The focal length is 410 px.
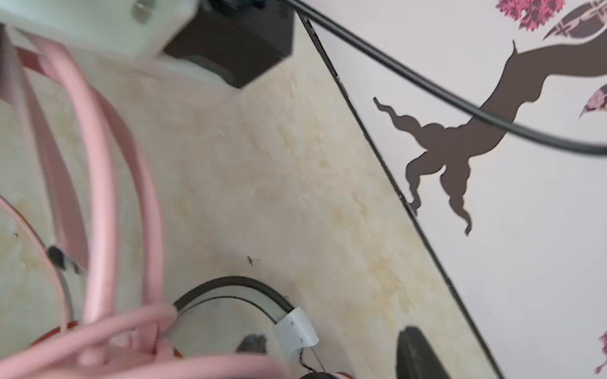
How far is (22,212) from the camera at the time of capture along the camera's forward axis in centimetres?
35.8

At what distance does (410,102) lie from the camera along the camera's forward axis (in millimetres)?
655

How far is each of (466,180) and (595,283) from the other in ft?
0.68

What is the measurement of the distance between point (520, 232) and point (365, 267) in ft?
0.81

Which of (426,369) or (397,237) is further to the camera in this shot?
(397,237)

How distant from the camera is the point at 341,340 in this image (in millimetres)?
497

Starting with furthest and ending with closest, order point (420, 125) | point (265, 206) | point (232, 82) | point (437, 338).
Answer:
point (420, 125), point (437, 338), point (265, 206), point (232, 82)

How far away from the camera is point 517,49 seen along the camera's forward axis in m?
0.53

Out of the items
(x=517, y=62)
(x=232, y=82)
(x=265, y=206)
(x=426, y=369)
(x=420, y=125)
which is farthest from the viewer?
(x=420, y=125)

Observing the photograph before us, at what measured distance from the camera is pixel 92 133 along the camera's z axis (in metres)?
0.11

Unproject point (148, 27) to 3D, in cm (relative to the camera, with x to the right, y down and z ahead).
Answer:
(-4.0, -4.0, 10.4)

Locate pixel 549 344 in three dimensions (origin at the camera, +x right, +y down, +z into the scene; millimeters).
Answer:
(363, 208, 627)

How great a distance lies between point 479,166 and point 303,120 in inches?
10.89

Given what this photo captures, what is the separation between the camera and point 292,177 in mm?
543

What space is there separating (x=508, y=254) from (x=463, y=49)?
298mm

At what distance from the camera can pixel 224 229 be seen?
45.8 cm

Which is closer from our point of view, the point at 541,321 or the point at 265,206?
the point at 265,206

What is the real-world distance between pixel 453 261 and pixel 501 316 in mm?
101

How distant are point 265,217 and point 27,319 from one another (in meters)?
0.23

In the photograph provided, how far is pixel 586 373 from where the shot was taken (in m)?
0.61

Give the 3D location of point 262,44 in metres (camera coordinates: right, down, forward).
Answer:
(-0.012, -0.039, 0.113)

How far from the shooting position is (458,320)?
2.061 feet

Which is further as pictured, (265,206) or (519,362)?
(519,362)
